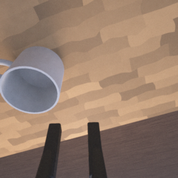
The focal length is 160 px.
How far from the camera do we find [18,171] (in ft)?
6.62

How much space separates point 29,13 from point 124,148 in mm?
1842

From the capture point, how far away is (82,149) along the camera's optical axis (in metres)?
1.80

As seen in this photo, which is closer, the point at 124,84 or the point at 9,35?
the point at 9,35

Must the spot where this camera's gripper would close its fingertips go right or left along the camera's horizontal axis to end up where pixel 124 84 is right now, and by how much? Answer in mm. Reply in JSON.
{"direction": "right", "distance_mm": 85}

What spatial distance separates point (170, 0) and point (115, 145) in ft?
5.72

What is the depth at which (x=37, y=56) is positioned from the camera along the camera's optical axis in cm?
23.6

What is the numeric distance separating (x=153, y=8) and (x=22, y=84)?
0.835 ft

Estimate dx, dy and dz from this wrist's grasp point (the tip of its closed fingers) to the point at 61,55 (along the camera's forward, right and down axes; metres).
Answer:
(0.147, -0.036, -0.092)

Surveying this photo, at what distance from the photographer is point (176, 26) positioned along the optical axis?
258mm

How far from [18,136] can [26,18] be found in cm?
29.2

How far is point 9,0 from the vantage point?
228mm

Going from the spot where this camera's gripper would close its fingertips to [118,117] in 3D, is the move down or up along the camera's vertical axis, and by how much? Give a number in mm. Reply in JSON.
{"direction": "down", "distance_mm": 36}

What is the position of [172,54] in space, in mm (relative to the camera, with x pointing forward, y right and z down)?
(286, 153, -63)

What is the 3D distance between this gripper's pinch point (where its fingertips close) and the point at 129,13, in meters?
0.20

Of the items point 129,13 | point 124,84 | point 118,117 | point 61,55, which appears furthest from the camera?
point 118,117

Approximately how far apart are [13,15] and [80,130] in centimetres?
28.3

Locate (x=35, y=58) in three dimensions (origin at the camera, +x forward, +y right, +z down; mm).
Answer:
(228, -78, -44)

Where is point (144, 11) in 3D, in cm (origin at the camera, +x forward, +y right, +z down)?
(24.3, 8.6, -12.0)

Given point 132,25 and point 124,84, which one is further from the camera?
point 124,84

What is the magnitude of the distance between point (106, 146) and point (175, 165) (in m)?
1.06

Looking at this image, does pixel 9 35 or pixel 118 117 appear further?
pixel 118 117

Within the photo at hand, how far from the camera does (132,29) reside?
25.8cm

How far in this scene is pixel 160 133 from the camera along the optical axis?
1693 millimetres

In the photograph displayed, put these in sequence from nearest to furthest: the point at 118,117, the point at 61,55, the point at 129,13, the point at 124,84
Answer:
the point at 129,13 < the point at 61,55 < the point at 124,84 < the point at 118,117

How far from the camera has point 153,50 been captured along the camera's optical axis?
0.922ft

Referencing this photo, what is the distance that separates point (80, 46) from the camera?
27.1 centimetres
